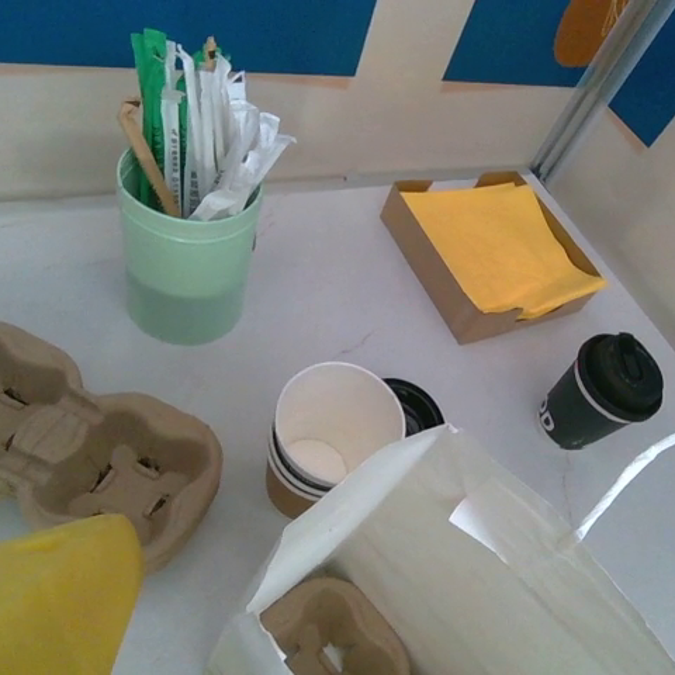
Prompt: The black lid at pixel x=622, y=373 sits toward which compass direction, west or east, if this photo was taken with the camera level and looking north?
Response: East

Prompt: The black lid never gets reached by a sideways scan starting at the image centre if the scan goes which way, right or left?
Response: Left

